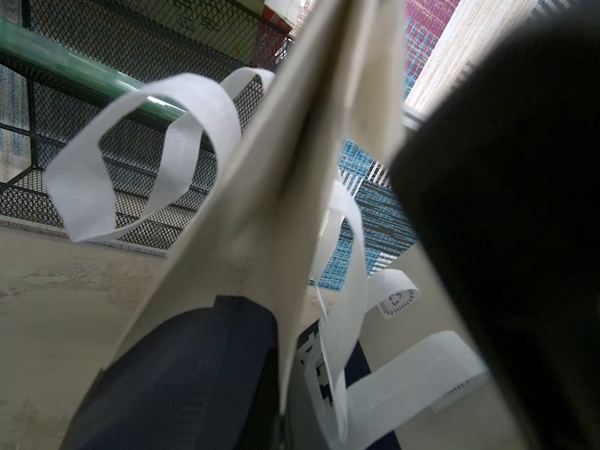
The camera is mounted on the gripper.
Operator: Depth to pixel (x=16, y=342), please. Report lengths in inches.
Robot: 10.0 in or so.
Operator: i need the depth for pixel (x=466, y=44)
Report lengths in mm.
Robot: That's 456 mm.
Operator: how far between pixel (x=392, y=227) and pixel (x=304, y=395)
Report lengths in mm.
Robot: Around 593 mm.
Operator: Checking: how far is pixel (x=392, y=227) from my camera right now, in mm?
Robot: 622 mm.
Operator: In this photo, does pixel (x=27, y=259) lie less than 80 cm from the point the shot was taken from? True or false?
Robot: true
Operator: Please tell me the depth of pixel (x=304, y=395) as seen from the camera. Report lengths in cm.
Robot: That's 7.3 cm.
